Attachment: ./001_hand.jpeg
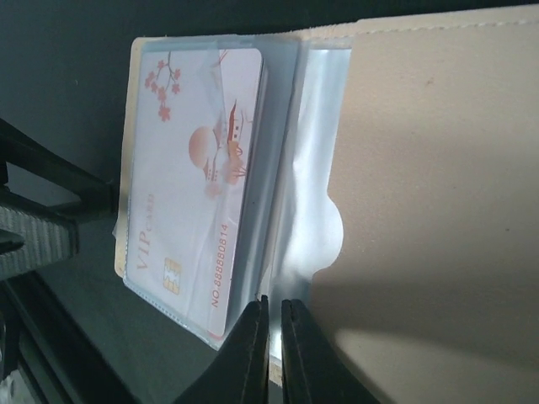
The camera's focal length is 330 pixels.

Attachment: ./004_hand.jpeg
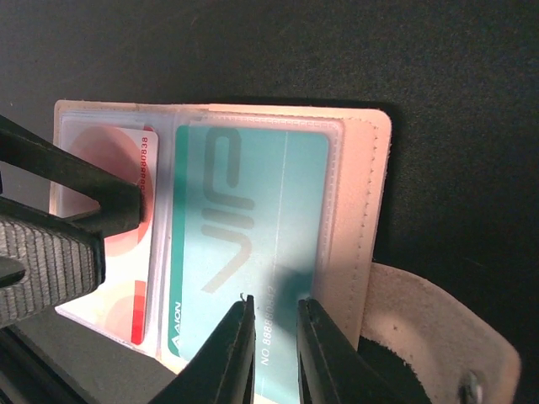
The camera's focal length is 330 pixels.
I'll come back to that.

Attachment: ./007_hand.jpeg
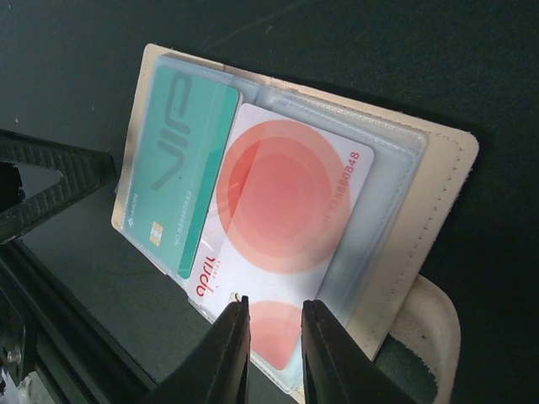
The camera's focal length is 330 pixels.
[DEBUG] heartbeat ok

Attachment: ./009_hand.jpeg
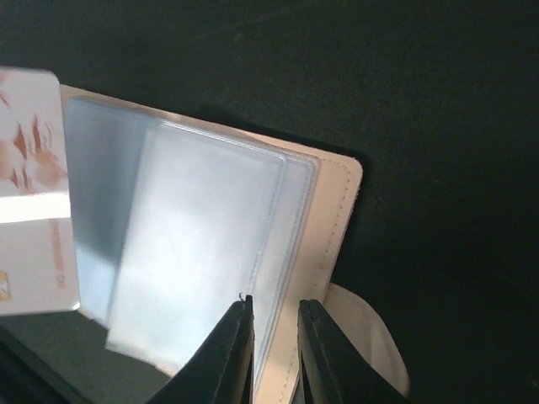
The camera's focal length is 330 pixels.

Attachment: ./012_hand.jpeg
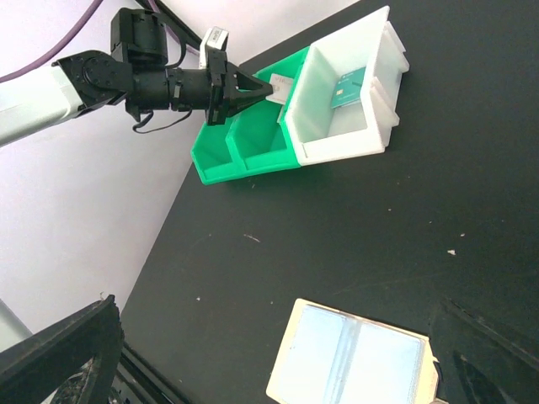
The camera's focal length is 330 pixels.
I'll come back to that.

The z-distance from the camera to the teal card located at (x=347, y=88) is 0.475 m.
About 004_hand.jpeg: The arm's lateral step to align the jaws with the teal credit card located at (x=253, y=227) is 0.007 m left.
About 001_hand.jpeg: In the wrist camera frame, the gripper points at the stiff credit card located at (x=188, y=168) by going up.
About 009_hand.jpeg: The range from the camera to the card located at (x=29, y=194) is 0.111 m.
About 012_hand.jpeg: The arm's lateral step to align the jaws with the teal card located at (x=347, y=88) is 0.107 m right.
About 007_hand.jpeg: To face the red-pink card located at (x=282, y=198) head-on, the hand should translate 0.002 m right and 0.023 m up.
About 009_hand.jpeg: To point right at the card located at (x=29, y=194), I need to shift 0.084 m left and 0.026 m up.
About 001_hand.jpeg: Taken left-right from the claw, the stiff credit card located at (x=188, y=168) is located 0.028 m left.
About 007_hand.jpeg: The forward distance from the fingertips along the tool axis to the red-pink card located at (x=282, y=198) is 0.033 m.
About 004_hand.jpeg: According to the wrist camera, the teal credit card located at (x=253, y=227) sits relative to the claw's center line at 0.019 m up.
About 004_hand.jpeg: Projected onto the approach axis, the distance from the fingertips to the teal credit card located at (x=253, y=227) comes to 0.019 m.
